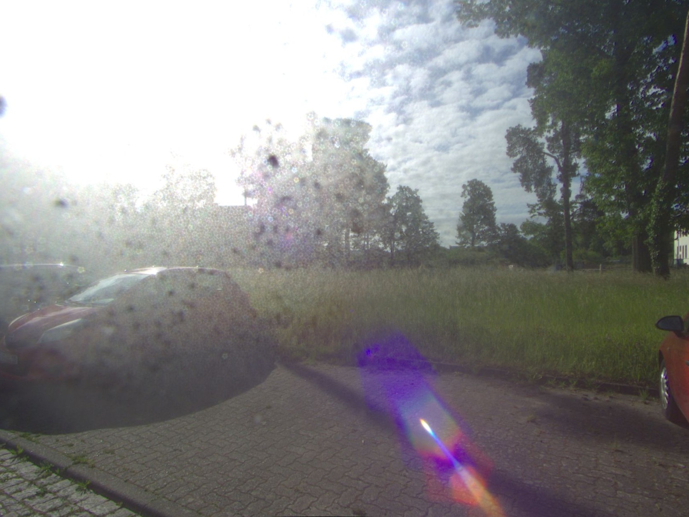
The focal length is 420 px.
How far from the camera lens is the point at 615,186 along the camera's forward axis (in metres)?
24.6

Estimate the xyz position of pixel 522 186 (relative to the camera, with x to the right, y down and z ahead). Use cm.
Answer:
(1774, -691, 4348)

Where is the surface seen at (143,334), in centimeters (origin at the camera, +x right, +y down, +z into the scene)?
(-281, 102, 574)

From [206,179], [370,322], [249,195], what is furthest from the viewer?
[206,179]

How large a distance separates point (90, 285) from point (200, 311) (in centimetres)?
182

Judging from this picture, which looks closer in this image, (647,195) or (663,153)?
(663,153)

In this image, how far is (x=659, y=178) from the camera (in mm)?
22567

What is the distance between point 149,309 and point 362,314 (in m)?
3.64

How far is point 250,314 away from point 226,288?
69cm

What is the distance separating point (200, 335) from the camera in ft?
21.7

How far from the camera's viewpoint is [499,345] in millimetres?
6420

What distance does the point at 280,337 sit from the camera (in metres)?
7.82

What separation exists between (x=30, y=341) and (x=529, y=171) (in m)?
46.2

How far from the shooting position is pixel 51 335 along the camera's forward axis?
16.4 feet

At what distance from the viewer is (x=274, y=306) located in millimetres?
9480

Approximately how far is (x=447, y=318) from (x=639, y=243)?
893 inches

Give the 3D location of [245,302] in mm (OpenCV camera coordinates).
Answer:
(-1807, 772, 7597)

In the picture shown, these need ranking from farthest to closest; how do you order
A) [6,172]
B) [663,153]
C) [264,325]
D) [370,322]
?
[6,172], [663,153], [264,325], [370,322]

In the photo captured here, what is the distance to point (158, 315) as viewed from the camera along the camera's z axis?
5.97m

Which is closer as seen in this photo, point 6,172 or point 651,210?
point 651,210

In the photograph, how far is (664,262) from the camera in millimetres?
20673

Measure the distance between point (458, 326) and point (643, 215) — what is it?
2069 cm

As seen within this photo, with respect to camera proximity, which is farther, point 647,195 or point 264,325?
point 647,195
